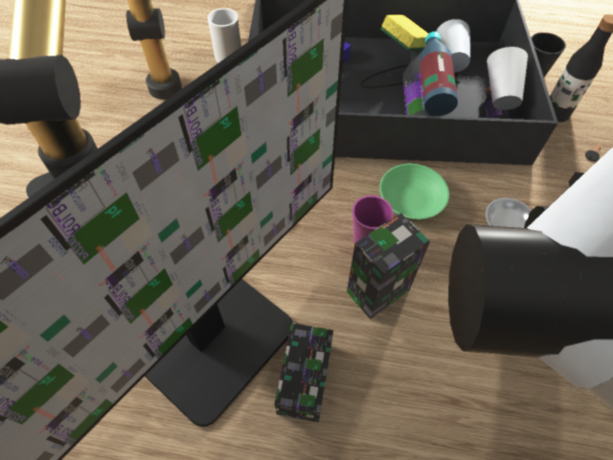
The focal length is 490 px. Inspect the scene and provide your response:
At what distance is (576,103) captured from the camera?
1031 mm

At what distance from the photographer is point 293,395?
0.685 metres

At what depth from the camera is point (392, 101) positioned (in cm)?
110.1

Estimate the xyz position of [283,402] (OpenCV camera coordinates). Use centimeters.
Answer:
(-3.1, 24.1, 67.9)

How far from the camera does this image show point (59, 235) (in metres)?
0.386

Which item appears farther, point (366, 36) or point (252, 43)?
point (366, 36)

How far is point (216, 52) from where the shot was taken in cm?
114.6

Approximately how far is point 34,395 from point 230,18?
929mm

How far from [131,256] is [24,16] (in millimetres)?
242

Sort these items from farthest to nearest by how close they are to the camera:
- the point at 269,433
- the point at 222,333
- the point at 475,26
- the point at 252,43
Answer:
the point at 475,26 → the point at 222,333 → the point at 269,433 → the point at 252,43

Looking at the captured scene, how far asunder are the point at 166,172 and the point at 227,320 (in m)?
0.413

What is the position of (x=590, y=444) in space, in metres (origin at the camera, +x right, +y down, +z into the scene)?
(0.417, 0.314, 0.717)

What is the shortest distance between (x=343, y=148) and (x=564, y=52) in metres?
0.658

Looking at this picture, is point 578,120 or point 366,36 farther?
point 366,36

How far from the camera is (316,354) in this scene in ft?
2.353

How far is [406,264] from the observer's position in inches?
28.29

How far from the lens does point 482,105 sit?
1094 millimetres
